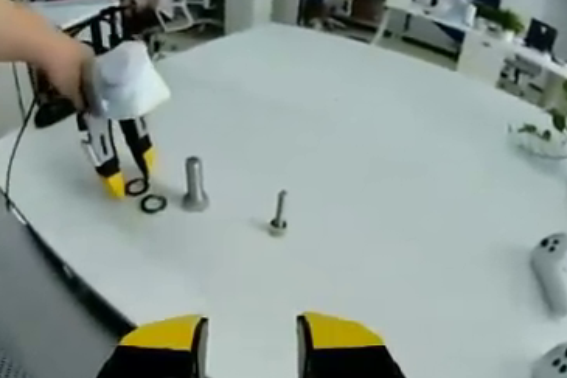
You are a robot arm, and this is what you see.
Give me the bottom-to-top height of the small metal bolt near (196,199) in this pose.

6.7cm

